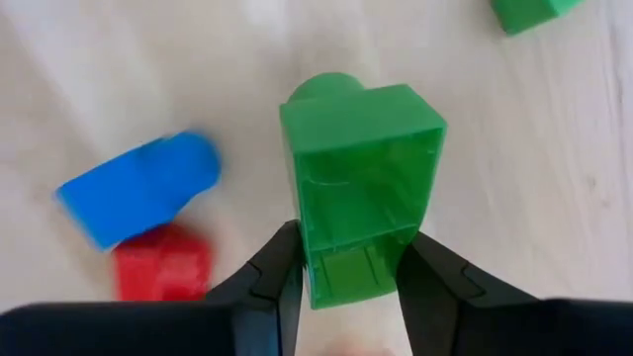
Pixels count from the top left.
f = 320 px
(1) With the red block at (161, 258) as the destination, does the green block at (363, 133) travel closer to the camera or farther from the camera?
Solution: farther
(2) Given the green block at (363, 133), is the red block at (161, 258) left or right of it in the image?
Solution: left
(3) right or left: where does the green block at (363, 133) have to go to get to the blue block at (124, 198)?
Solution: left
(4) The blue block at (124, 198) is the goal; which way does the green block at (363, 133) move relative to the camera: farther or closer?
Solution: farther
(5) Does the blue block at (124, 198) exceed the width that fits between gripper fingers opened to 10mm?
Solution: yes
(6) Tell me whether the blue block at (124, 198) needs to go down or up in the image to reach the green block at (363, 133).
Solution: up
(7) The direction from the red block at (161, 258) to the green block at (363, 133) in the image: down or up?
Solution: up
